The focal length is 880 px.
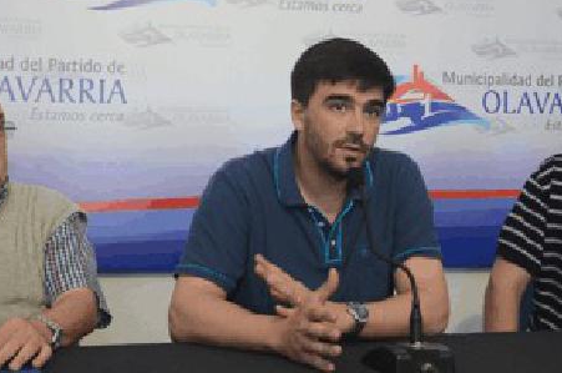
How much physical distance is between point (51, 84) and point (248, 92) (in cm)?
62

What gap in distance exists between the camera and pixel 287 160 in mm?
2005

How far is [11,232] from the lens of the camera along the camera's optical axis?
6.62 ft

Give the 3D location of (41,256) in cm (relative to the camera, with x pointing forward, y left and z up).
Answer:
(202, 54, -16)

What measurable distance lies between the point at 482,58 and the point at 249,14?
2.74 ft

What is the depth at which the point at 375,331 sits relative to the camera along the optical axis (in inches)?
65.2

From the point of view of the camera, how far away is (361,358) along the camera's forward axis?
1.46m

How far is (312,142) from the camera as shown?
1.94m

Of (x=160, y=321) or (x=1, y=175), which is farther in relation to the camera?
(x=160, y=321)

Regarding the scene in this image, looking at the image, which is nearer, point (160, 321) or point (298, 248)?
point (298, 248)

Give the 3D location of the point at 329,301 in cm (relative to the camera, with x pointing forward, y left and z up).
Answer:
(183, -10, -24)

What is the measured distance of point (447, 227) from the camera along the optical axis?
9.99 ft

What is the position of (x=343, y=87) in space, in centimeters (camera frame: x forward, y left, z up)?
(189, -13, 21)

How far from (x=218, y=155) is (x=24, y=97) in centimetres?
63

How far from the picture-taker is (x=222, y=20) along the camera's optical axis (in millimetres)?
2844

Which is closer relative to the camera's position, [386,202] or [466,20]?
[386,202]

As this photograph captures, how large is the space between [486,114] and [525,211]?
77cm

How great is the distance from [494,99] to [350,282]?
136cm

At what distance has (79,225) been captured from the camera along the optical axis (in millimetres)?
2088

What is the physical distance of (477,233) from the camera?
3.07m

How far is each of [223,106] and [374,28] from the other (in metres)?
0.58
